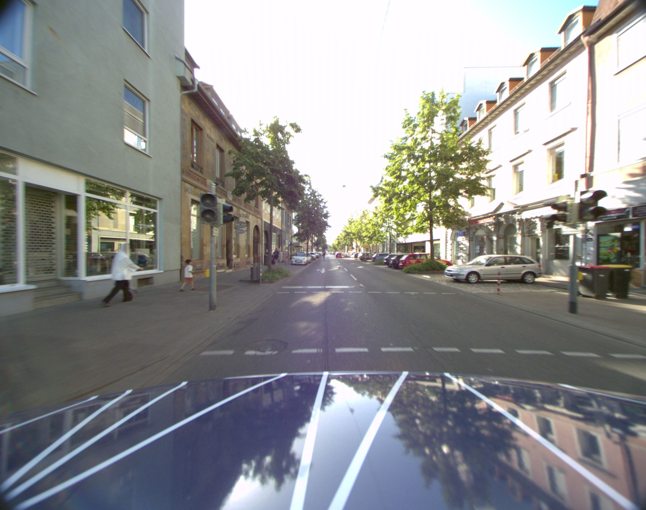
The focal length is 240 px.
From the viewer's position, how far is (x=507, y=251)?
16931mm

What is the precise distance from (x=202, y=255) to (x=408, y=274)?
1328 centimetres

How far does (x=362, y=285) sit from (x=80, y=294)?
9.94 metres

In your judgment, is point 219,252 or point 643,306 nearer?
point 643,306

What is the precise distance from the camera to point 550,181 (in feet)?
43.9

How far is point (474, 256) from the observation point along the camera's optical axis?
2070 centimetres

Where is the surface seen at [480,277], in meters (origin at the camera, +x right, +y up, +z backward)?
(7.55, -1.06, -11.15)

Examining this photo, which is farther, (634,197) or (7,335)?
(634,197)

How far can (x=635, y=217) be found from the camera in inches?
367

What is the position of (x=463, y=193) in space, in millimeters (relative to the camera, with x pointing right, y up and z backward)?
(8111, 3524, -13406)

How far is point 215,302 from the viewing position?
24.5ft

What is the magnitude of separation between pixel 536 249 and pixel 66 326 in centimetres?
2158

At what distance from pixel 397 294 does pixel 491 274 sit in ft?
17.8

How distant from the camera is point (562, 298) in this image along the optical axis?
8.28m

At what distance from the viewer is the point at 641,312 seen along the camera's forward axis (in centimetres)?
642

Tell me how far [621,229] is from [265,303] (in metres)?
16.4

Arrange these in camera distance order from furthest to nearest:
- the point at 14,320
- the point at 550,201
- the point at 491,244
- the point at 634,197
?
1. the point at 491,244
2. the point at 550,201
3. the point at 634,197
4. the point at 14,320

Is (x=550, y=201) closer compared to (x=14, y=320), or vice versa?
(x=14, y=320)

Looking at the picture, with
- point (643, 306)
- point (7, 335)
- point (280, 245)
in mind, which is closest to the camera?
point (7, 335)

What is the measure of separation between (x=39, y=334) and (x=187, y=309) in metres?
2.60

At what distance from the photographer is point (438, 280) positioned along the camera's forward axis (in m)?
13.8

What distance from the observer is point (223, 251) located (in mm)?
14655

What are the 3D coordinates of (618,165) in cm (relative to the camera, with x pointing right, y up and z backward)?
(1285, 386, -1003)
